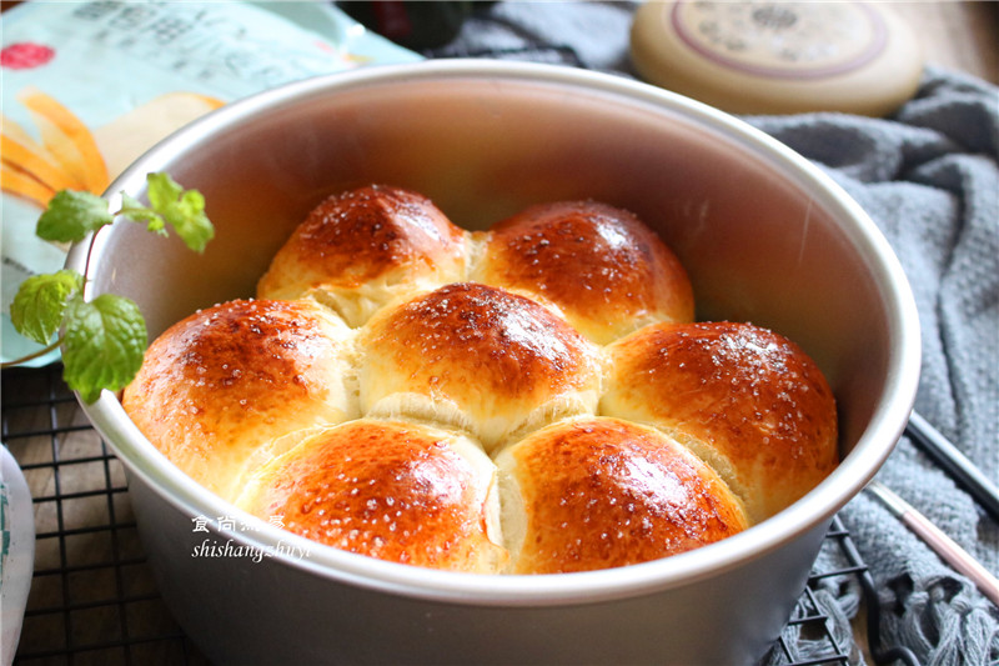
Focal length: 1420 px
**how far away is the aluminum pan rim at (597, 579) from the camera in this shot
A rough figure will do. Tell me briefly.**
Roughly 335 mm.

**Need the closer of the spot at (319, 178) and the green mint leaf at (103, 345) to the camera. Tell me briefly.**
Going with the green mint leaf at (103, 345).

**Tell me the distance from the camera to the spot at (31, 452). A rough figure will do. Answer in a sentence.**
Its depth is about 496 mm.

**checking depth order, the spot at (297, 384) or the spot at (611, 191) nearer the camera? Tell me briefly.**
Looks like the spot at (297, 384).

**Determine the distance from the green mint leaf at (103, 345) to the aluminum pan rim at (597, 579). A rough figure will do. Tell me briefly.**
Approximately 134 mm.

